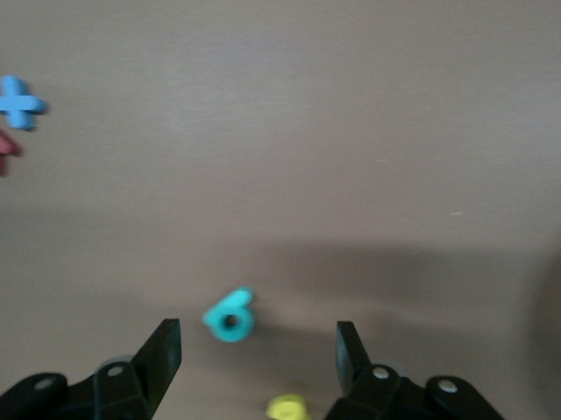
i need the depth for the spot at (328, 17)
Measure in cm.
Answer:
19.2
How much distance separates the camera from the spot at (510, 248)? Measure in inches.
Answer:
7.8
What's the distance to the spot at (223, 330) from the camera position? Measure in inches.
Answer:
8.1
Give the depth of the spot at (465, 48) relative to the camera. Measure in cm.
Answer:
18.9
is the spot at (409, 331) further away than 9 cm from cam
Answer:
Yes.
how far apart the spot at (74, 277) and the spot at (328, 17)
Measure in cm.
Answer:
22.5
